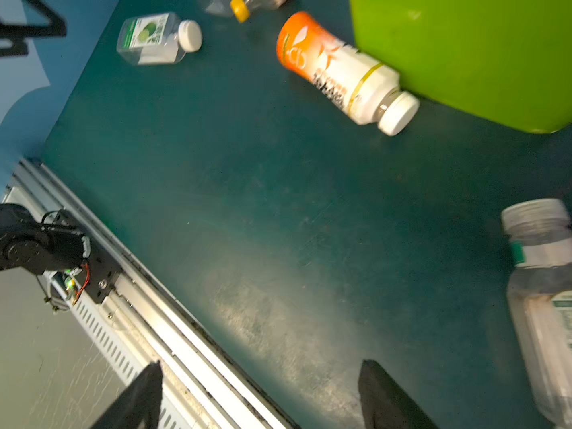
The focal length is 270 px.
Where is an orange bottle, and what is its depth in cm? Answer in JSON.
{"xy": [359, 84], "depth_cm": 28.8}
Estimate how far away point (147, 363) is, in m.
0.399
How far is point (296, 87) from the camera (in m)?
0.382
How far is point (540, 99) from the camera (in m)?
0.235
